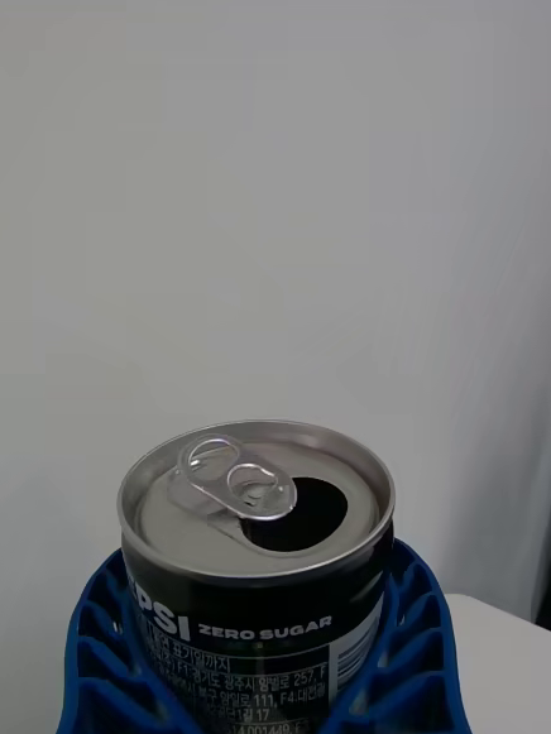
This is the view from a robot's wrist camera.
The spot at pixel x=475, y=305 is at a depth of 549 millimeters.
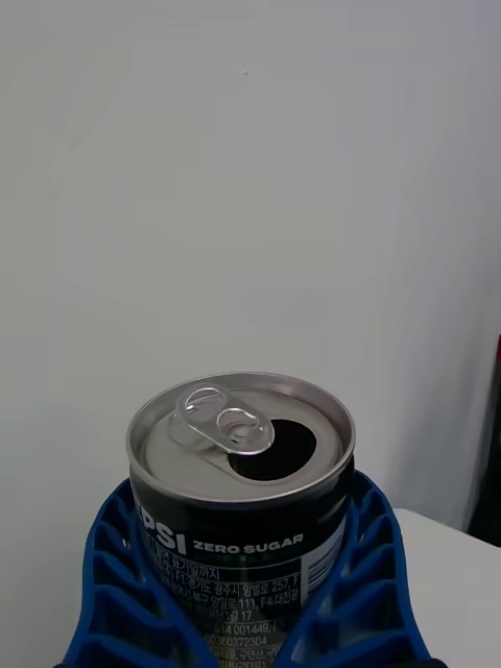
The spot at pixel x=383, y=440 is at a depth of 546 millimeters.
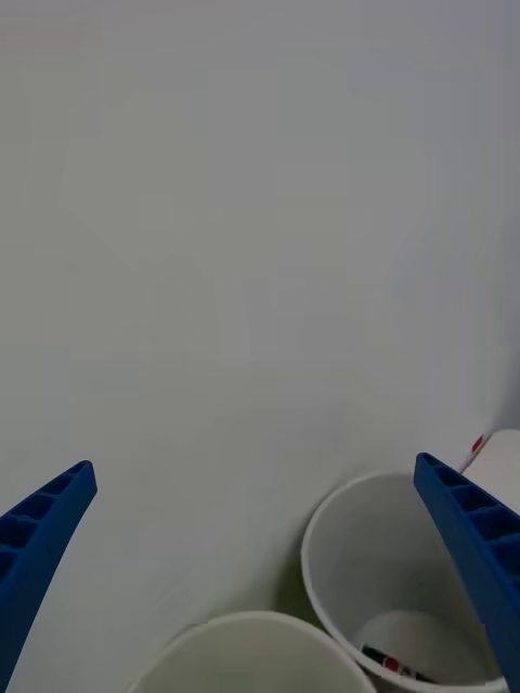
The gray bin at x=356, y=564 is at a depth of 473 millimeters.
